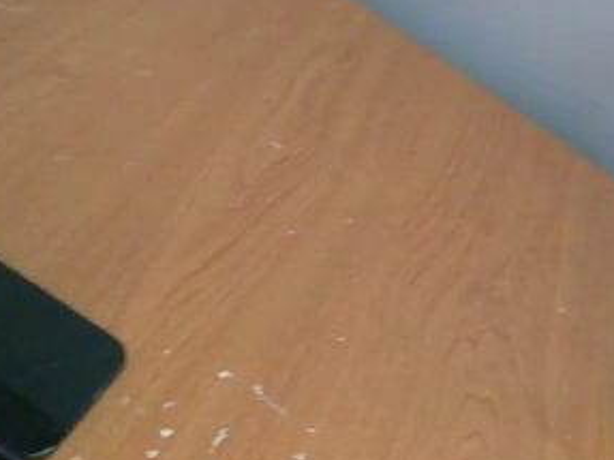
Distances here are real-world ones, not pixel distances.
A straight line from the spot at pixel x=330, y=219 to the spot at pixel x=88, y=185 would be 14.4 centimetres long.
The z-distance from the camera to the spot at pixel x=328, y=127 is 58.1 centimetres.
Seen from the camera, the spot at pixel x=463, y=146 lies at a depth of 64.8 centimetres.
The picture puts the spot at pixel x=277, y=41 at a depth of 62.6 centimetres.
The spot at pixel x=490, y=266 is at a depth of 55.6 centimetres.
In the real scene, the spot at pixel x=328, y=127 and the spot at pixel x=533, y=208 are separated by 17.5 centimetres, point to point.
